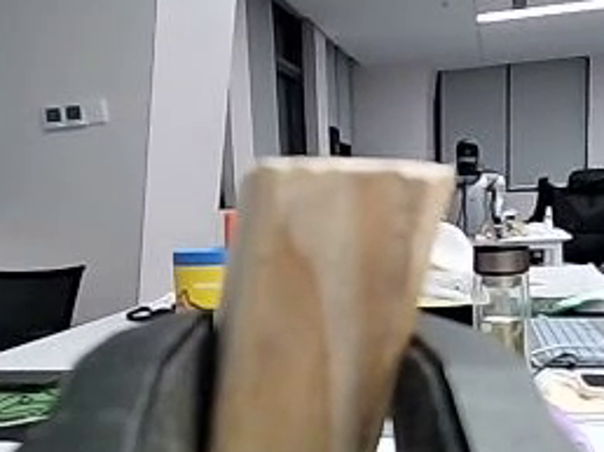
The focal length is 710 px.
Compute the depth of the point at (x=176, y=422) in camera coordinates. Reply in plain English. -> The depth of the point at (x=176, y=422) is 0.075 meters.
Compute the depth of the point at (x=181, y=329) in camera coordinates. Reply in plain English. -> The distance between the lens and the point at (x=181, y=329) is 0.085 meters.
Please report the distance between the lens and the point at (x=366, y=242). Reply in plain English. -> The point at (x=366, y=242) lies at roughly 0.084 meters from the camera.
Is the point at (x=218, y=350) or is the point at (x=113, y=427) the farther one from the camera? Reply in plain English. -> Between the point at (x=218, y=350) and the point at (x=113, y=427), the one lying at greater depth is the point at (x=218, y=350).
